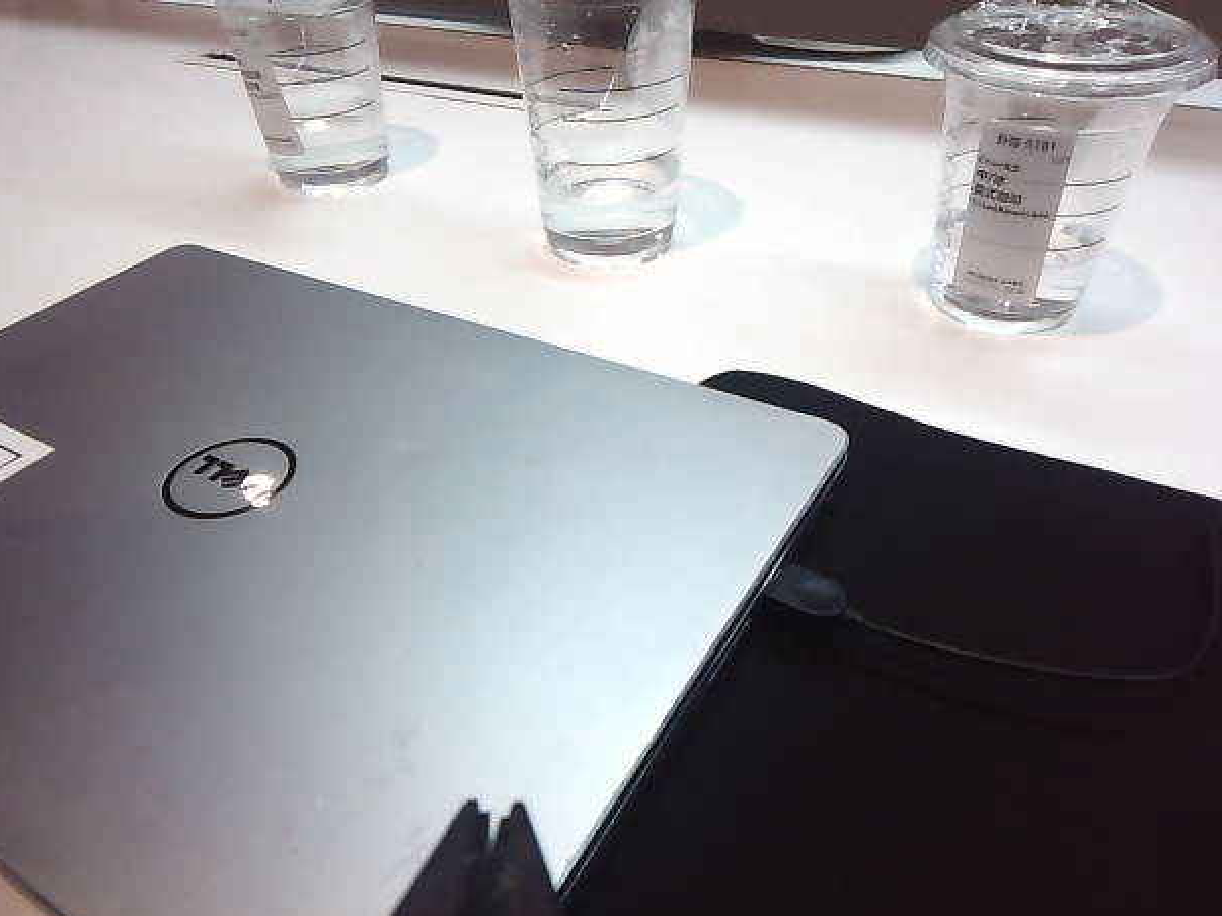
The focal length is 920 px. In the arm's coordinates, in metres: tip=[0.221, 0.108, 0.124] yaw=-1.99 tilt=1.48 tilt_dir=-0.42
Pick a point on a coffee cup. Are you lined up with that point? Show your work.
Coffee cup: pixel (604, 124)
Where the gripper would land if lowered vertically: below the picture
Offset right in the picture ≈ 0.009 m
Offset up in the picture ≈ 0.360 m
Picture right, in the arm's axes = (cos(yaw), sin(yaw)) = (cos(-1.99), sin(-1.99)) = (-0.407, -0.913)
Picture up, in the arm's axes = (-sin(yaw), cos(yaw)) = (0.913, -0.407)
Move = offset right · picture right + offset up · picture up = 0.009 · (-0.407, -0.913) + 0.360 · (0.913, -0.407) = (0.325, -0.155) m
Goal = tip + move = (0.221, 0.108) + (0.325, -0.155) = (0.546, -0.047) m
Length of the move = √(0.325² + (-0.155)²) = 0.360 m
Lined up (within 0.02 m)? 0.360 ≥ 0.02, so no
